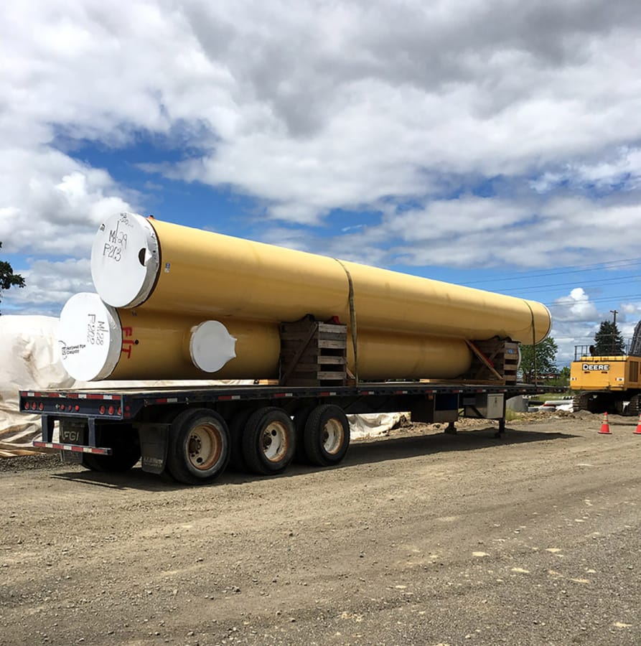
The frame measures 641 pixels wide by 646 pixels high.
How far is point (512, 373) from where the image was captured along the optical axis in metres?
16.1

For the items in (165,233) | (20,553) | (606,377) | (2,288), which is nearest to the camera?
(20,553)

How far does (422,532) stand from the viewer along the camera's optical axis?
6.59m

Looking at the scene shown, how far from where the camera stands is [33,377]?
44.7 feet

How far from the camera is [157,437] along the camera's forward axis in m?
8.91

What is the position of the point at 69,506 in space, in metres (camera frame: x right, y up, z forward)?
(-2.74, -2.00, 7.61)

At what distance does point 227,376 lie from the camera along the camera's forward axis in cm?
1099

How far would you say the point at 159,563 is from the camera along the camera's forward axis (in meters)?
5.52

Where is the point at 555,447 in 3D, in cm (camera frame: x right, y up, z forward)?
(476, -252, 1412)

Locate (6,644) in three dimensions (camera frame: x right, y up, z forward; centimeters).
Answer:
(-179, -183, 398)

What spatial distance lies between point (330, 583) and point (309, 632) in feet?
2.87

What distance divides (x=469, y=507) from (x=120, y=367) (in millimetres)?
4977

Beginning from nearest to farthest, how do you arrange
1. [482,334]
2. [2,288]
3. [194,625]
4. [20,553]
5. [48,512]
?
[194,625] → [20,553] → [48,512] → [482,334] → [2,288]

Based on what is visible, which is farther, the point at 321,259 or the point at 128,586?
the point at 321,259

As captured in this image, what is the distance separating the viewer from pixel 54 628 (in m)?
4.20

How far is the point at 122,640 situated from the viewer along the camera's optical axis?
4.06 meters

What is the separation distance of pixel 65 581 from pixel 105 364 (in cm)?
470

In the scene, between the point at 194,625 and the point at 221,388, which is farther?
the point at 221,388

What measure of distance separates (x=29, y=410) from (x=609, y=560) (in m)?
7.71

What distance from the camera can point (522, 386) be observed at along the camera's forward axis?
15.8 meters

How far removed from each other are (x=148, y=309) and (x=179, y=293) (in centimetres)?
60

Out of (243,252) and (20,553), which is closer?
(20,553)

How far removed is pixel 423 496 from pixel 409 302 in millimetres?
5261
